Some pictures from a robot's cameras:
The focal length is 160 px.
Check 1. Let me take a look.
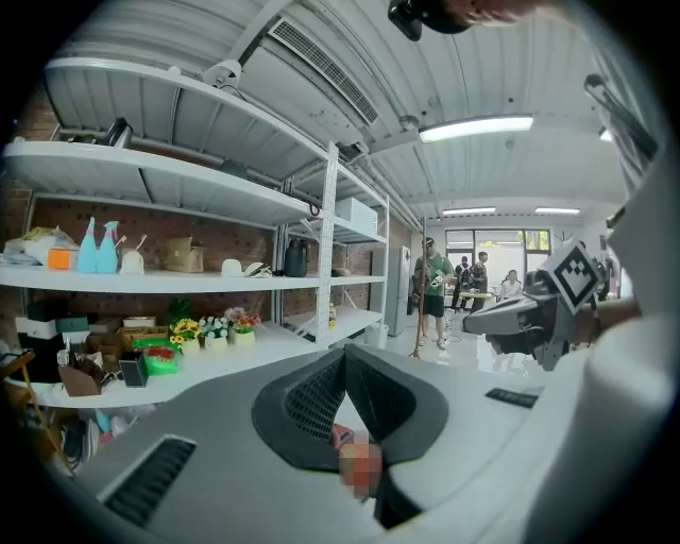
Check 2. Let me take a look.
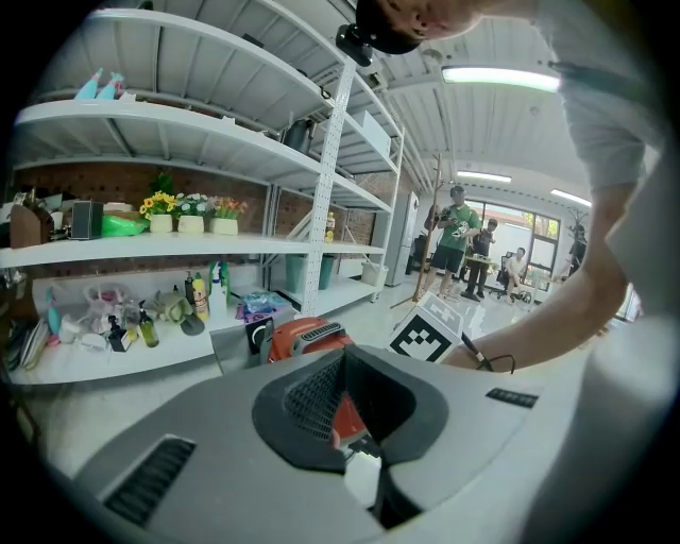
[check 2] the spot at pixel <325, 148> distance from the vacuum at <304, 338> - 89.4 cm
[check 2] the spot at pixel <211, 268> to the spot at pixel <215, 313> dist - 32.6 cm
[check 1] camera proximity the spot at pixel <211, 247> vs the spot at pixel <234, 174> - the spot at pixel <234, 174>
